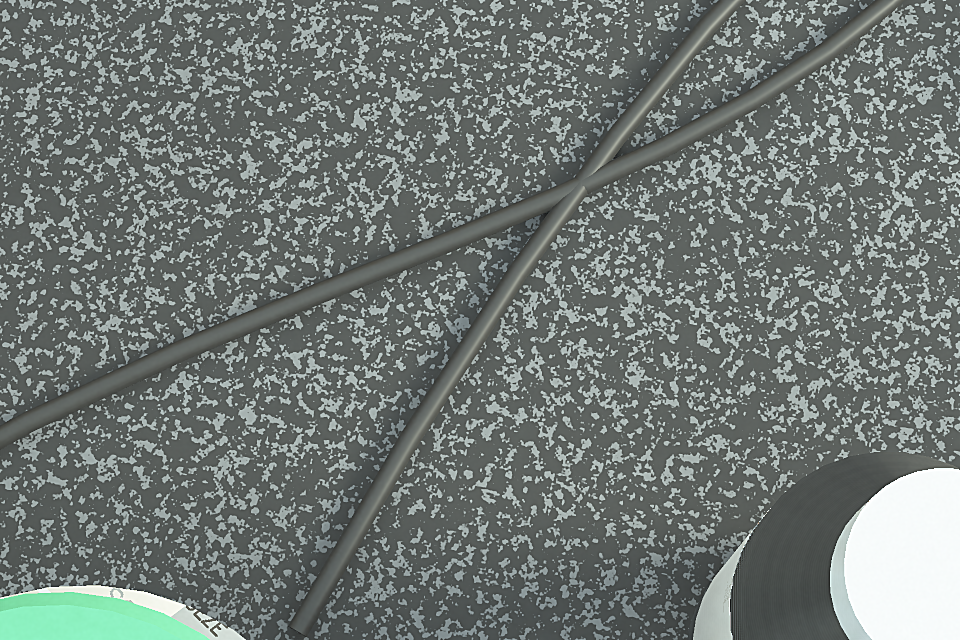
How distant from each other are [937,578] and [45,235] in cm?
22.6

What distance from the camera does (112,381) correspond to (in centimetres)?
44.1

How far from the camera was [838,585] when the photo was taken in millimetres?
307

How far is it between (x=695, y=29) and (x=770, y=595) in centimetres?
16.6

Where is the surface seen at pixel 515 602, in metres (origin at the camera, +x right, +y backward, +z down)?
(0.007, -0.434, 0.058)

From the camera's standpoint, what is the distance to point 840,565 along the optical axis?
1.003 ft

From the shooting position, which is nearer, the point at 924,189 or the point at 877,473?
the point at 877,473

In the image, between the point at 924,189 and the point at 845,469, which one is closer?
the point at 845,469

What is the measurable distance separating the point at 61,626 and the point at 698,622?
16.0 centimetres

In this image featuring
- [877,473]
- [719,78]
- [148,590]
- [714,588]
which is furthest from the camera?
[719,78]

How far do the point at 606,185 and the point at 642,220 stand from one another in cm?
1.1

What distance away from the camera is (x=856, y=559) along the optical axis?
30.3 cm

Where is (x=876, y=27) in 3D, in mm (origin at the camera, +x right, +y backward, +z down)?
(87, -465, -64)

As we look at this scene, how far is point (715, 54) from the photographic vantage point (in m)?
0.464

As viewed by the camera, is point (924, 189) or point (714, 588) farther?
point (924, 189)

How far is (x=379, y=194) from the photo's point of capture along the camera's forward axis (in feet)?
1.495

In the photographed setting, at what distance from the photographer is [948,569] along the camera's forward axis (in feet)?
0.992

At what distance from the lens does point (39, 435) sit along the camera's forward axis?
1.452 ft

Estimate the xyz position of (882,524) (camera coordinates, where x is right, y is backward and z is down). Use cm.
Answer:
(5.8, -30.4, 2.9)

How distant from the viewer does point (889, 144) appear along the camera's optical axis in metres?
0.458

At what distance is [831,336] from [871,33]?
0.228ft

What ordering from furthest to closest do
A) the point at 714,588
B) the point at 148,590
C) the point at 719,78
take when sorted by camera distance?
the point at 719,78
the point at 148,590
the point at 714,588

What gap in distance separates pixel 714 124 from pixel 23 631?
0.220 meters
